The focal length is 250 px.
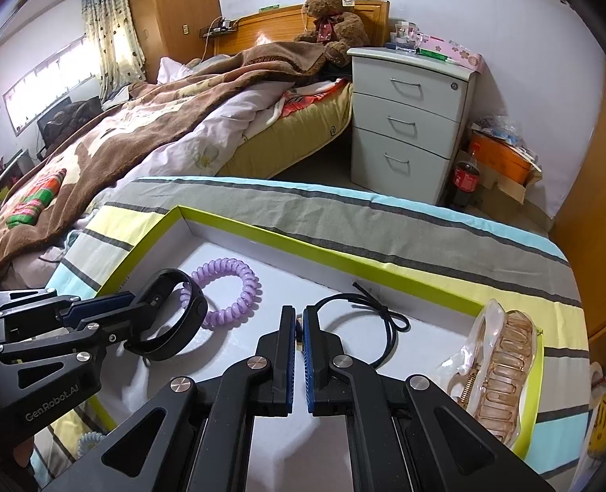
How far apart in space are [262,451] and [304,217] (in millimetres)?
169

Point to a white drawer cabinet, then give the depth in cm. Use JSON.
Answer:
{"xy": [410, 119], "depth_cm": 66.4}

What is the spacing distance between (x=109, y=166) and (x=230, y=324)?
56.3 centimetres

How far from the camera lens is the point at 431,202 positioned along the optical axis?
0.822 m

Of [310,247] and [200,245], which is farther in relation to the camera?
[200,245]

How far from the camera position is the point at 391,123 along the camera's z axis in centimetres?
72.3

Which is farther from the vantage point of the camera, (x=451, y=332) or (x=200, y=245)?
(x=200, y=245)

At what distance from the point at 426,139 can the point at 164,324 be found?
32.79 inches

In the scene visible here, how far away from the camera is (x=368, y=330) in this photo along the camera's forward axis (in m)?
0.135

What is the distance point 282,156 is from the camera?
0.703 metres

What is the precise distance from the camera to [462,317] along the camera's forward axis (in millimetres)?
116

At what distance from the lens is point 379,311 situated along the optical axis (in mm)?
138

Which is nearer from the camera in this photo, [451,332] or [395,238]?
[451,332]

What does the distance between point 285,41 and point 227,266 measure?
1025 millimetres

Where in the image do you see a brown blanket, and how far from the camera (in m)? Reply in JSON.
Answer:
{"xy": [138, 112], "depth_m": 0.822}

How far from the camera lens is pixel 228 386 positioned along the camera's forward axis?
0.063 meters

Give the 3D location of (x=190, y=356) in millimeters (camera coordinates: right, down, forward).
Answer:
(-69, 68, 129)

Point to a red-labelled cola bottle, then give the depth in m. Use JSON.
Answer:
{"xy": [465, 180], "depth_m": 0.734}

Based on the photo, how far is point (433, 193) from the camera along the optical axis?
2.595 ft

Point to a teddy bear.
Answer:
(330, 16)

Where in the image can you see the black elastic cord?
[382,323]

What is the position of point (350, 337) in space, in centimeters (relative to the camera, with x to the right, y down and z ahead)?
(2.8, 5.3, 13.3)
